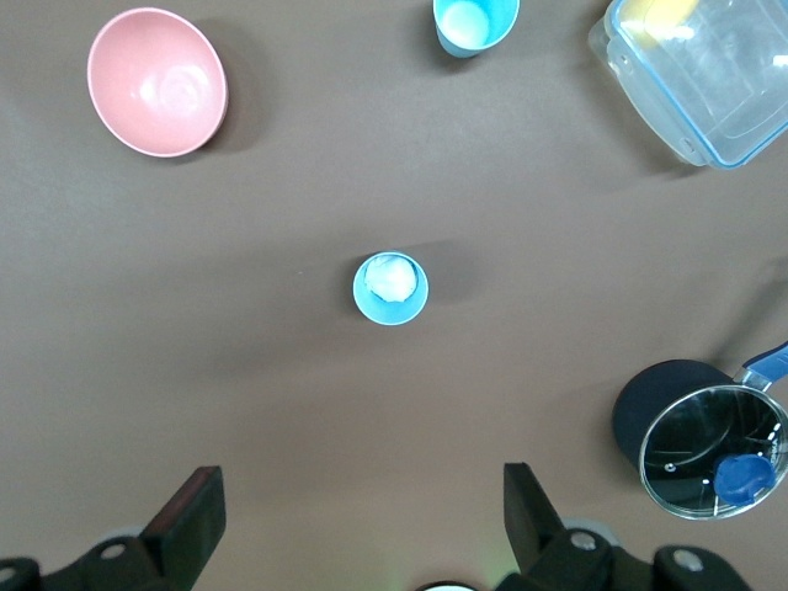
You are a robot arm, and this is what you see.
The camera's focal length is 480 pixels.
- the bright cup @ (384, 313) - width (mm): 84
